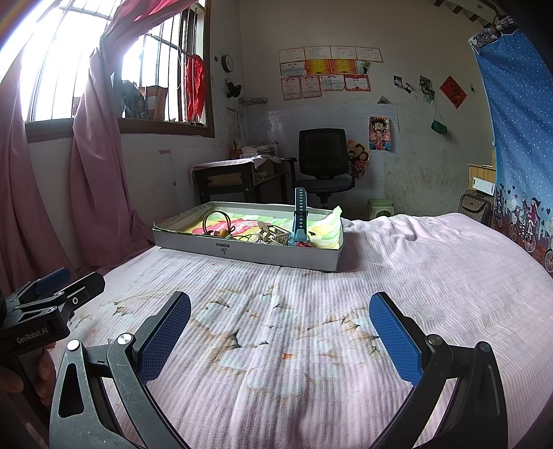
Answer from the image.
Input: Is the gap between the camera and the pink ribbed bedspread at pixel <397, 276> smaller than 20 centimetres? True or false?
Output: False.
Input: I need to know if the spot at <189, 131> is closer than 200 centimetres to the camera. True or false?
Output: True.
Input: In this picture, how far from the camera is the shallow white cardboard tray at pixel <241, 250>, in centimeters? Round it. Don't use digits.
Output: Thirty-three centimetres.
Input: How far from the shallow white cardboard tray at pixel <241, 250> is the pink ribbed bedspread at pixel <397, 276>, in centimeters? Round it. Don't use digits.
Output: Twenty-five centimetres.
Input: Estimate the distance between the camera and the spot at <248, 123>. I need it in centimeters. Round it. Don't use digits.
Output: Two hundred ten centimetres.
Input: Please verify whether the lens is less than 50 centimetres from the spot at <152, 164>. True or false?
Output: False.
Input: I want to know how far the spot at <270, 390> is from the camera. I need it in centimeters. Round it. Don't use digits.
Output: Twelve centimetres.
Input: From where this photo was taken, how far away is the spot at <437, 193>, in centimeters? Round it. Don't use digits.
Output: One hundred ninety-one centimetres.
